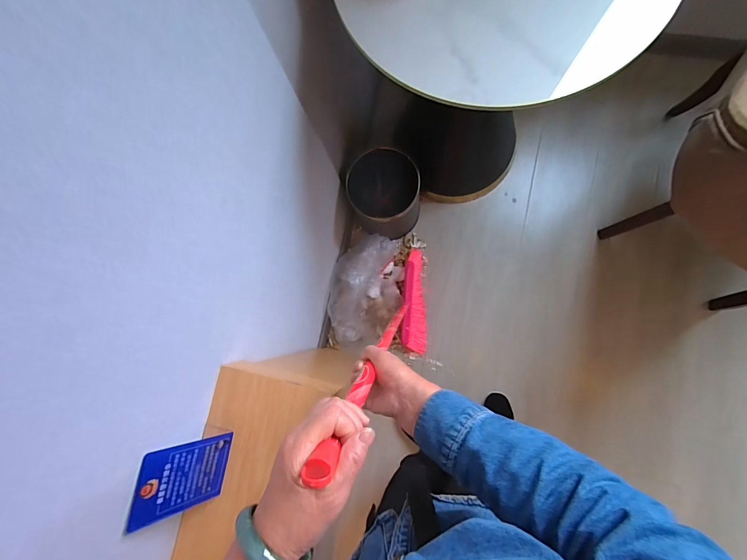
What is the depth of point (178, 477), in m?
0.522
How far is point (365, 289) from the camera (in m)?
1.131
